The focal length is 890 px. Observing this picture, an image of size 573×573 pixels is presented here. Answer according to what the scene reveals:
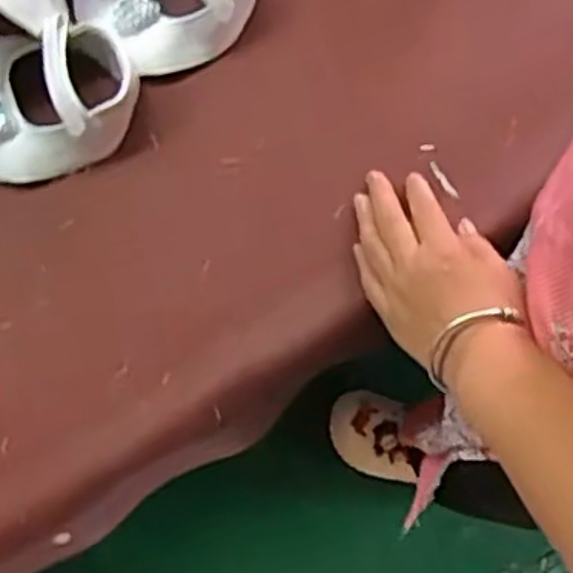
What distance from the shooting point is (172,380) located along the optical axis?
1.974 ft

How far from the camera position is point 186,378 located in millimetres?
604

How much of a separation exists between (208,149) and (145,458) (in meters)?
0.23

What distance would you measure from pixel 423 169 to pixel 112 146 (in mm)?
225

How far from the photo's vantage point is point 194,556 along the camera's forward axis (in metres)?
1.26

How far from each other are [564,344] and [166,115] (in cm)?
33.5

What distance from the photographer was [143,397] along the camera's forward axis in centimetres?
59.6

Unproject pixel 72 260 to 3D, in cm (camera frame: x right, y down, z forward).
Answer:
(-15.1, -1.8, 62.8)

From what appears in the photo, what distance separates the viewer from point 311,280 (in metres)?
0.64

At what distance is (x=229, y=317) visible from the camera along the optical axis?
2.048ft

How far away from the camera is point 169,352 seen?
60.8cm

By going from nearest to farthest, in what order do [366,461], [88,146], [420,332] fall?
[420,332] → [88,146] → [366,461]

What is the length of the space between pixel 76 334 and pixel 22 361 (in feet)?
0.13

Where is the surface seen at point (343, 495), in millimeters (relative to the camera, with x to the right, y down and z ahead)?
(82, 303, 1301)

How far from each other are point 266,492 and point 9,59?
0.82 meters

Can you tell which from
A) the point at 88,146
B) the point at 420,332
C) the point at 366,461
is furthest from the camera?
the point at 366,461

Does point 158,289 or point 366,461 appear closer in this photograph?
point 158,289

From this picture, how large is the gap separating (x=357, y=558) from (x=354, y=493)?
9.0 cm

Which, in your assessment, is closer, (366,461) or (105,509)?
(105,509)

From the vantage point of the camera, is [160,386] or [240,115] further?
[240,115]

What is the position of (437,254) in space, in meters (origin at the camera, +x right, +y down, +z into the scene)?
(0.095, -0.021, 0.567)

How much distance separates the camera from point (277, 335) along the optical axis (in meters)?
0.62

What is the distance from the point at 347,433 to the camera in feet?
4.20
